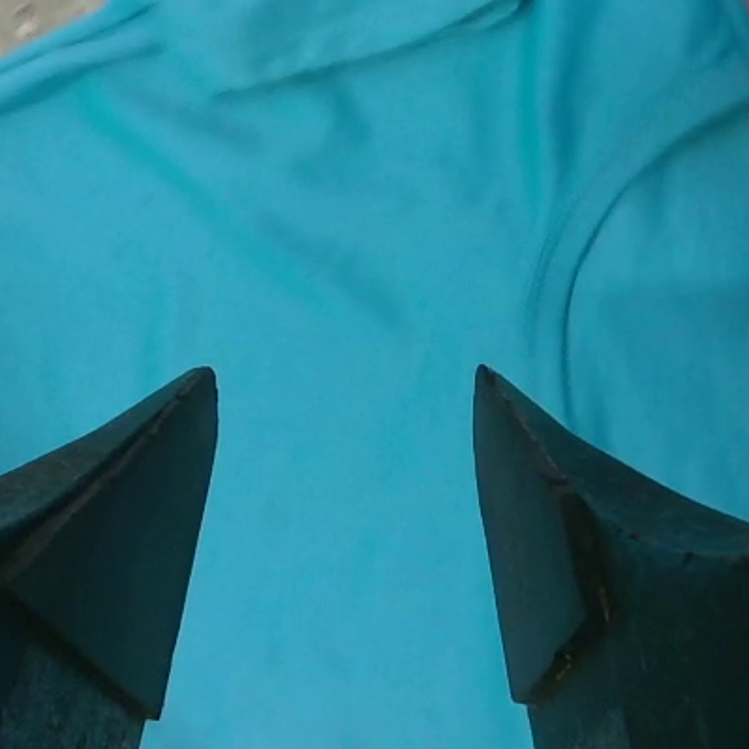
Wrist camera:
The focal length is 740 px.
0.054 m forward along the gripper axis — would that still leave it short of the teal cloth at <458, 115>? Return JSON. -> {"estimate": true}
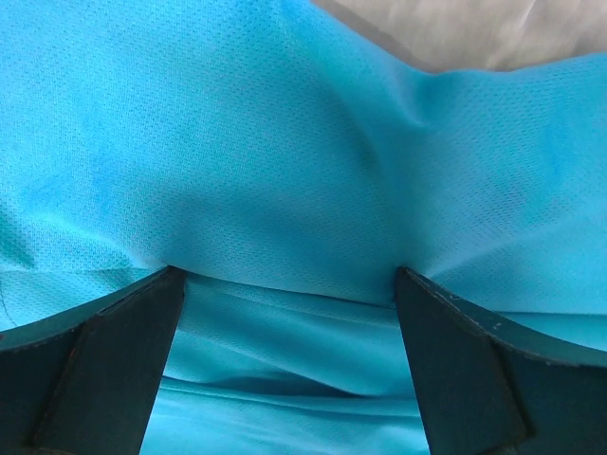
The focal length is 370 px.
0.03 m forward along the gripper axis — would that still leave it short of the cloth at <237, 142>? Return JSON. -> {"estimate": false}
